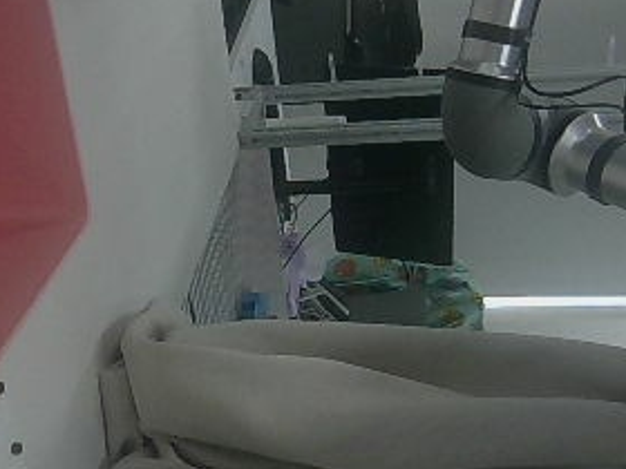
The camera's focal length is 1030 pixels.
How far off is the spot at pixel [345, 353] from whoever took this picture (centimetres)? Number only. 110.8
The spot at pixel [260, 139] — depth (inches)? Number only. 73.3
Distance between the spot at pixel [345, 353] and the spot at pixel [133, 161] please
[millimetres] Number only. 337
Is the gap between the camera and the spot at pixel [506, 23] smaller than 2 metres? Yes
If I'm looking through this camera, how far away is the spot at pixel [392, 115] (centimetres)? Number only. 243.4
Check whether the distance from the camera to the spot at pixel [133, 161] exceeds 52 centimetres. Yes
